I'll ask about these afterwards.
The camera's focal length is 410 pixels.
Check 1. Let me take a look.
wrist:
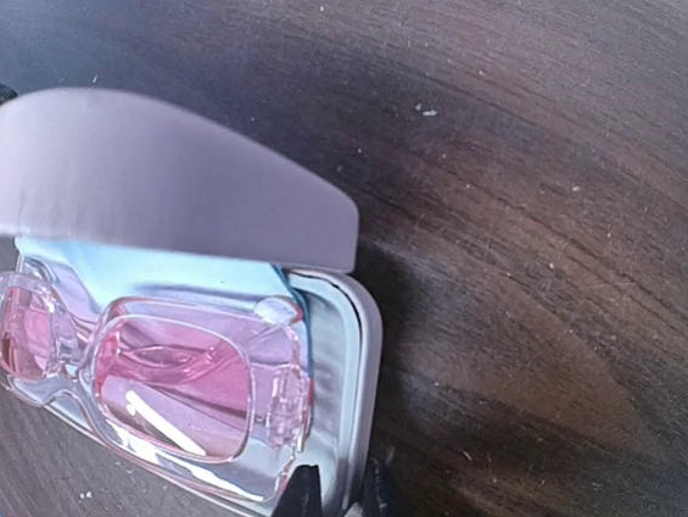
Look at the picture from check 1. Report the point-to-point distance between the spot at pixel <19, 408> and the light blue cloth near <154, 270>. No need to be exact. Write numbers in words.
six inches

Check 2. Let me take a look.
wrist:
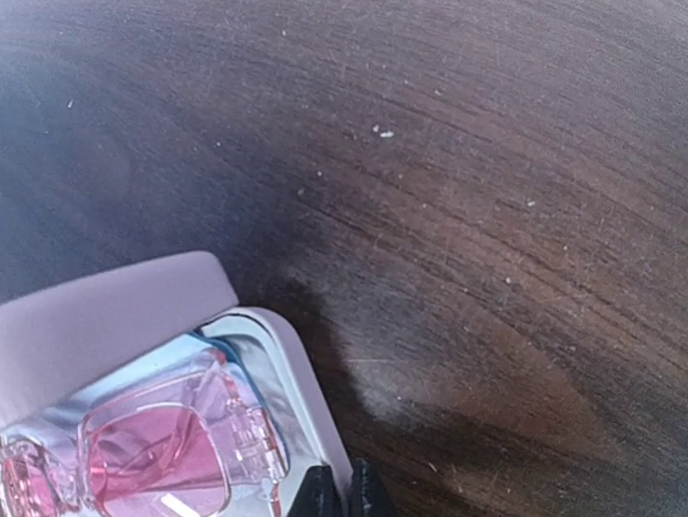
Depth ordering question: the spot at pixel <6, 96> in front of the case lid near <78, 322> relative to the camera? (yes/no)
no

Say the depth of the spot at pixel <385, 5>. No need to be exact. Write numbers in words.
four inches

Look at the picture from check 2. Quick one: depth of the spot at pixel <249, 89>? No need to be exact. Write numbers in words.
five inches

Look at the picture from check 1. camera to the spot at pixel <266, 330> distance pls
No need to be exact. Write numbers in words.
four inches

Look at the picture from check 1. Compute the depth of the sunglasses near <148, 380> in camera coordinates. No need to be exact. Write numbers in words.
four inches

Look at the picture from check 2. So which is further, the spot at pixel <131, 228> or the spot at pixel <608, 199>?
the spot at pixel <131, 228>

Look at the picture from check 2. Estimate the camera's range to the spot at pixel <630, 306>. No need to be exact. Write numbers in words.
three inches

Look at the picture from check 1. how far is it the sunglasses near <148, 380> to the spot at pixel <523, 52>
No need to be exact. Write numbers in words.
five inches

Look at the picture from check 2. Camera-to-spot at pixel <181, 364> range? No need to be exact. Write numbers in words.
four inches

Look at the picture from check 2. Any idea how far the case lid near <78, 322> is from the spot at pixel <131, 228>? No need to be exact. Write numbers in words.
three inches

